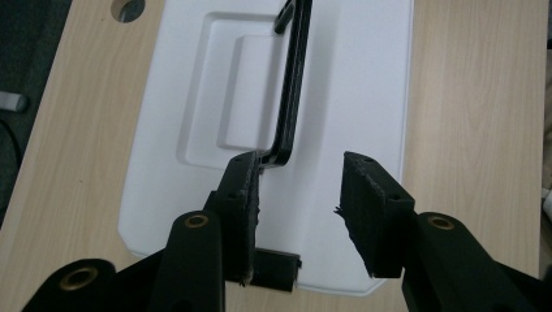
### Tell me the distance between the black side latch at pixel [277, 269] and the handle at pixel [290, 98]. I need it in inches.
3.9 in

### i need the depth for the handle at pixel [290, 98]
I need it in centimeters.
14.1 cm

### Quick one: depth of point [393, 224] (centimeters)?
7.4 cm

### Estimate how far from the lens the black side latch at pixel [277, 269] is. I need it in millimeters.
166 mm

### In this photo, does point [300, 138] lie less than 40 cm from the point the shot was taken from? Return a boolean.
True

